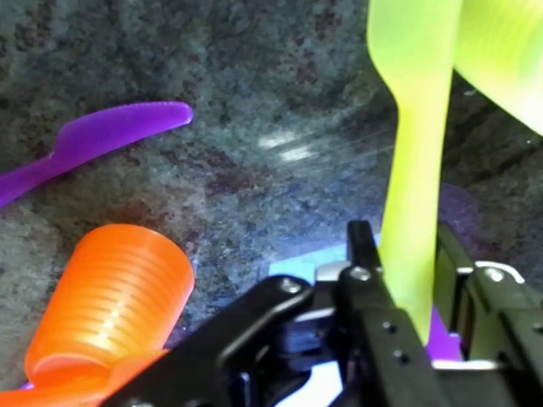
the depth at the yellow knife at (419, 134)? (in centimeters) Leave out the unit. 15.1
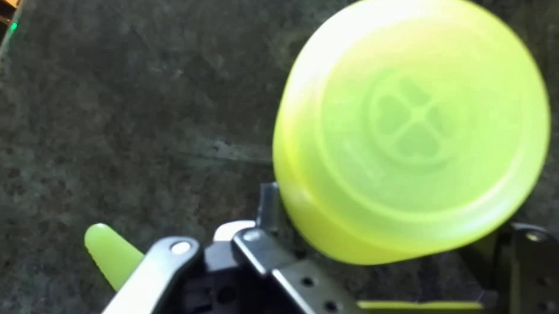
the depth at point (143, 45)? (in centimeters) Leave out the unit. 18.2
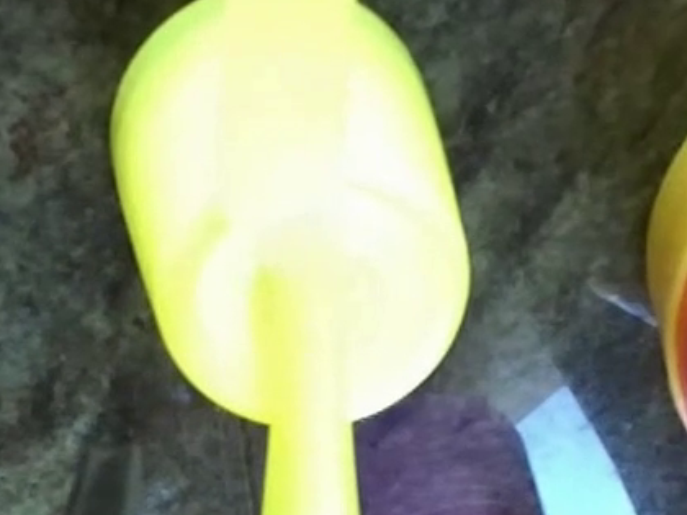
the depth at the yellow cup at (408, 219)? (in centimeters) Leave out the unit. 21.0
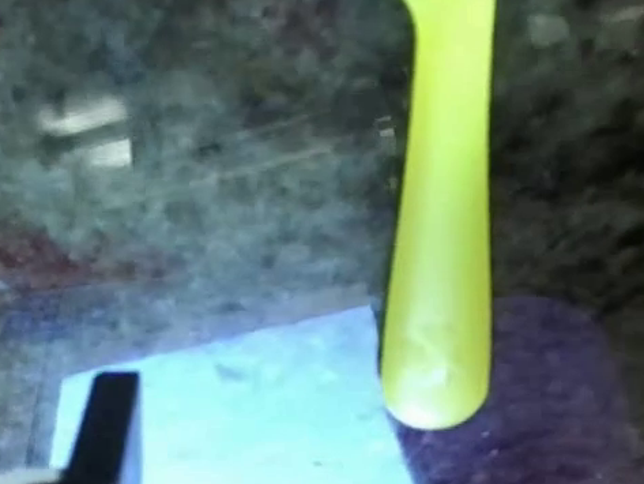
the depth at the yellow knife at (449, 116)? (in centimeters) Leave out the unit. 18.1
